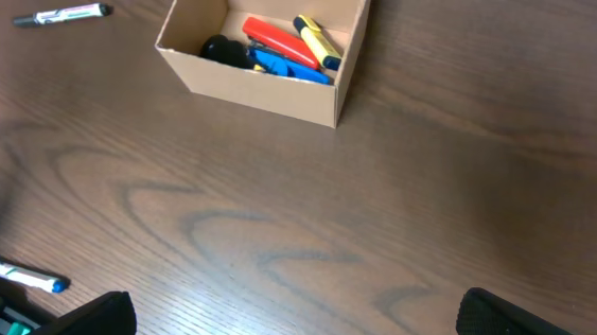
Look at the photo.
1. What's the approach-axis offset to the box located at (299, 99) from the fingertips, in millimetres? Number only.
295
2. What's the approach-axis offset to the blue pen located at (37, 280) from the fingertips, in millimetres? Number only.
238
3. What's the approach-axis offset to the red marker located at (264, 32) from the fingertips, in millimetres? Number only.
370
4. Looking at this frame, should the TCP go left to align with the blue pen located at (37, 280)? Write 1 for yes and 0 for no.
1
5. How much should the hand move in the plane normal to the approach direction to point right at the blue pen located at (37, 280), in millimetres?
left: 294 and down: 186
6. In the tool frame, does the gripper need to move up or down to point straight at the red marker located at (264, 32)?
up
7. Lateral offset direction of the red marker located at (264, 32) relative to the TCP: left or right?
left
